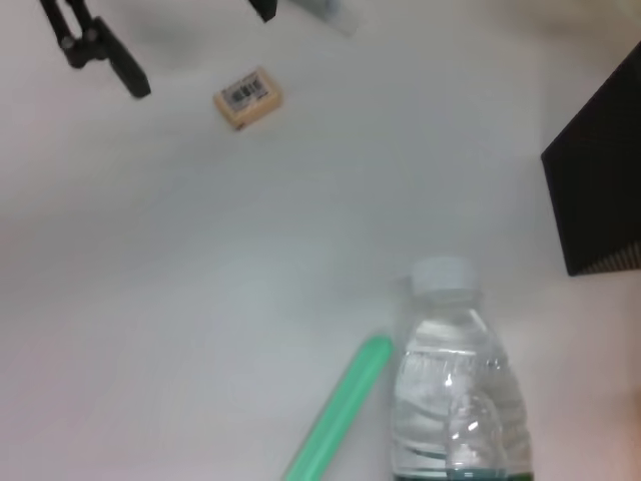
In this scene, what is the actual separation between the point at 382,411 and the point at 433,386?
0.04 metres

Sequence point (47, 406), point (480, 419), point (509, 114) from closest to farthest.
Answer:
point (480, 419) < point (47, 406) < point (509, 114)

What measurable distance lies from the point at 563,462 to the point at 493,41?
0.23 m

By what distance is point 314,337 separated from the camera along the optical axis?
311 millimetres

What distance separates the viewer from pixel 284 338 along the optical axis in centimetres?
31.1

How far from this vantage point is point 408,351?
0.30 meters

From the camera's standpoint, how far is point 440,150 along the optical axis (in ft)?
1.11

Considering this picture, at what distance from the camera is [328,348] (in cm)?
30.9

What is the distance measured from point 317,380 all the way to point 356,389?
21 mm

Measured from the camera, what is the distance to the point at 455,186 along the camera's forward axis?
13.16 inches

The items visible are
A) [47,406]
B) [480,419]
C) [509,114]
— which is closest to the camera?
[480,419]

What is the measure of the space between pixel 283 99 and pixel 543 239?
163 millimetres

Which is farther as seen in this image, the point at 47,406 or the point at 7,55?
the point at 7,55

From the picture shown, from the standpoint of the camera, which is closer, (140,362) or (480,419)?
(480,419)

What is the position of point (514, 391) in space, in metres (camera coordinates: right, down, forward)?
(0.089, 0.071, 0.291)

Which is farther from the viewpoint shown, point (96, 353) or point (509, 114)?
point (509, 114)

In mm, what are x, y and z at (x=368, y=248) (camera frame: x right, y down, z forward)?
(22, 3, 324)

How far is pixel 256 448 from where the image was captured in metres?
0.30

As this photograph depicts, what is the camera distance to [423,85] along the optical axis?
35.1 cm

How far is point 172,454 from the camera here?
0.29m

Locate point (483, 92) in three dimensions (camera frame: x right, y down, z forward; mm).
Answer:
(89, -85, 350)

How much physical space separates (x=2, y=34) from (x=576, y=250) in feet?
1.12

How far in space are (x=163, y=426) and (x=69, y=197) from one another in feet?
0.43
